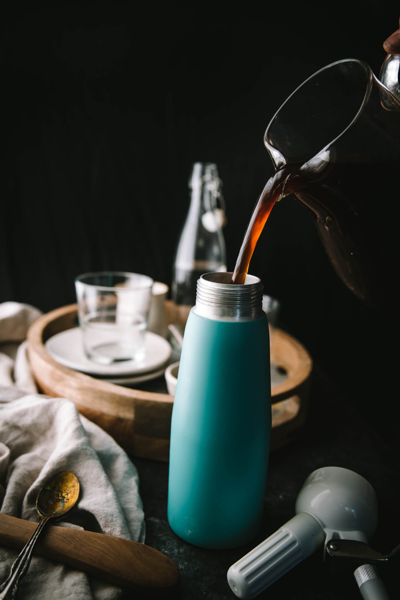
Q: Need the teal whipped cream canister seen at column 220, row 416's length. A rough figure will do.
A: approximately 226 mm
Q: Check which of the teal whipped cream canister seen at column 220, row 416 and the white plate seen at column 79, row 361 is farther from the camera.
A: the white plate
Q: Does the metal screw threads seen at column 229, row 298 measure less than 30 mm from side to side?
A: no
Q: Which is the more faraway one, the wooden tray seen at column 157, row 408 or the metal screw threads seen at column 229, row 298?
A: the wooden tray
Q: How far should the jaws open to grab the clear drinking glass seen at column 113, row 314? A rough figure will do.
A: approximately 93 mm
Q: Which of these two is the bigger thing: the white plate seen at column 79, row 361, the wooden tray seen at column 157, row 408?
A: the wooden tray
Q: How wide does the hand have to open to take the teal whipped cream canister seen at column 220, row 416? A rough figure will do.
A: approximately 82 mm
